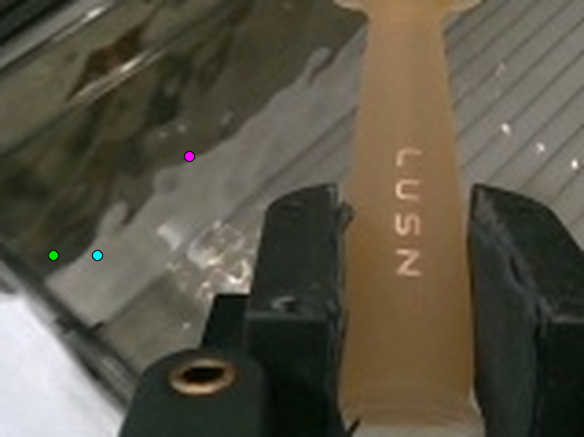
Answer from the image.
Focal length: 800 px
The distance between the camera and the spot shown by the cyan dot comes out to 26 centimeters.
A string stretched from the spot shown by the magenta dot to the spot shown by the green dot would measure 5 centimeters.
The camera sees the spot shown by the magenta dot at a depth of 24 centimeters.
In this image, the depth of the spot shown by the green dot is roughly 25 centimeters.
